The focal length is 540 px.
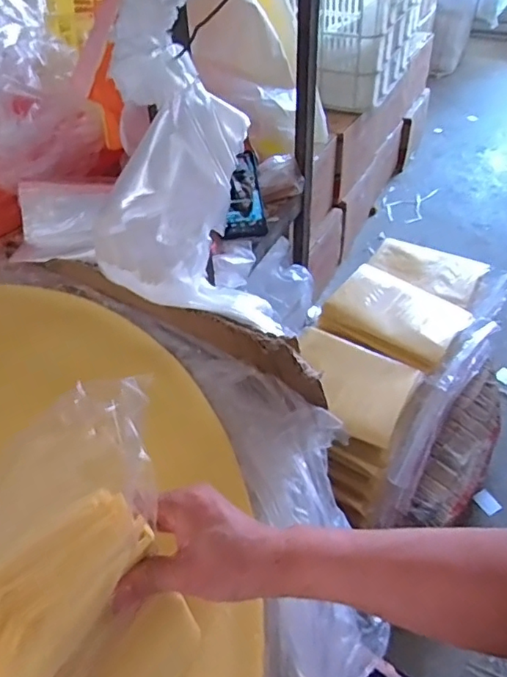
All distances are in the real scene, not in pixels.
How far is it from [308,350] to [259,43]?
0.520 metres

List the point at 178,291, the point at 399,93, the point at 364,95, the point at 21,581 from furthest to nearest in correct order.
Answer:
the point at 399,93 → the point at 364,95 → the point at 178,291 → the point at 21,581

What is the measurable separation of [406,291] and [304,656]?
635 mm

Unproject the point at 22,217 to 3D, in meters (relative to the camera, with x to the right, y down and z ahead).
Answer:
(-0.328, -0.172, 0.748)

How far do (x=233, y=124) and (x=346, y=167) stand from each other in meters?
1.030

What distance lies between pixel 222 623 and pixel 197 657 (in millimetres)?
31

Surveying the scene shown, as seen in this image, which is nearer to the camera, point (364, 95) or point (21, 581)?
point (21, 581)

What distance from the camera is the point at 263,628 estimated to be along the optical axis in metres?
0.491

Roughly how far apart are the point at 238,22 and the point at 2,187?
433mm

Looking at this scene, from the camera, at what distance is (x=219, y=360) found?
0.648m

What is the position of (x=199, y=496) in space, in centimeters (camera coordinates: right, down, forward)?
(-3.7, 10.5, 37.6)

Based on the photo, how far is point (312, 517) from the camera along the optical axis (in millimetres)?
542

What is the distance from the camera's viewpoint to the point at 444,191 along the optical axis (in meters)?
1.808

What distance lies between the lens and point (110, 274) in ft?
1.887

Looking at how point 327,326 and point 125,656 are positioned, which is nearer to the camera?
point 125,656

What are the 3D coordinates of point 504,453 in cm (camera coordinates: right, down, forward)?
(51.4, 23.1, 112.6)

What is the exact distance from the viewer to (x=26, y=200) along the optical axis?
28.87 inches

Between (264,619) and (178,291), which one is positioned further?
(178,291)

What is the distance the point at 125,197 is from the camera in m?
0.478

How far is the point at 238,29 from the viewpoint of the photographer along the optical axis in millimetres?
791

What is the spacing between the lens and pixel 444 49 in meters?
2.454

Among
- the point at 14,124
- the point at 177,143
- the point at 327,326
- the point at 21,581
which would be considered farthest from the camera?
the point at 327,326

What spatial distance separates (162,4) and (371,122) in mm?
1140
